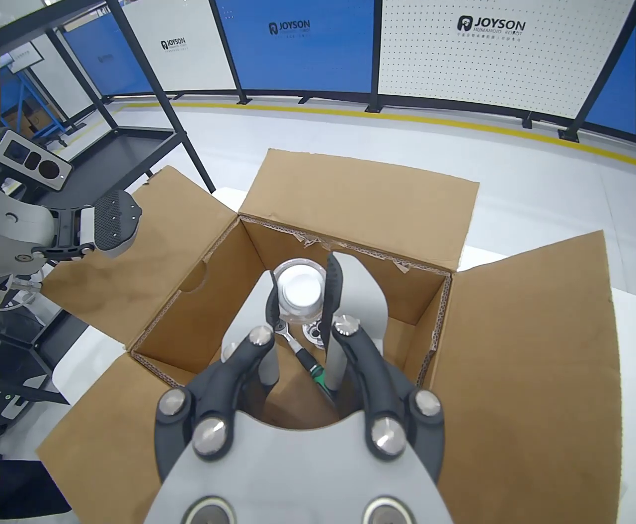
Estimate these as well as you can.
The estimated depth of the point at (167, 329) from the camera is 0.302 metres.
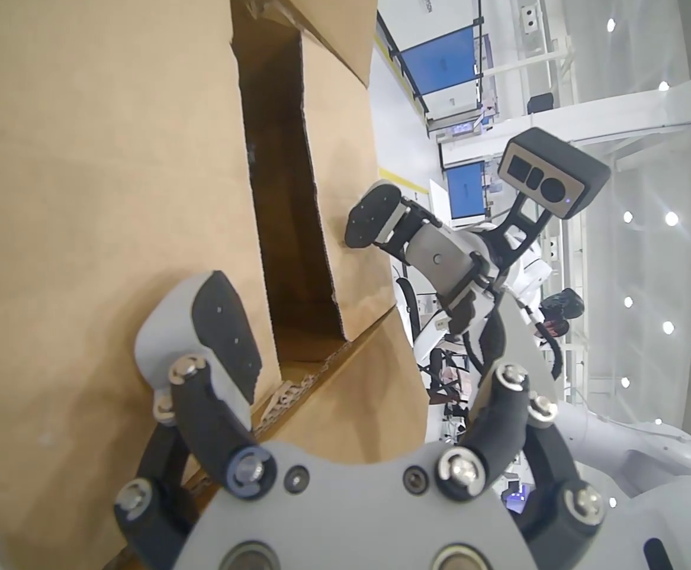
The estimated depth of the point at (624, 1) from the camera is 3.380 metres.
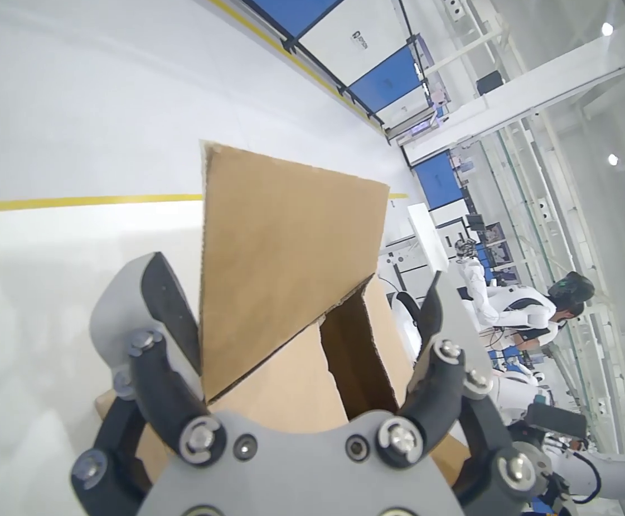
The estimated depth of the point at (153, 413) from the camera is 0.063 metres.
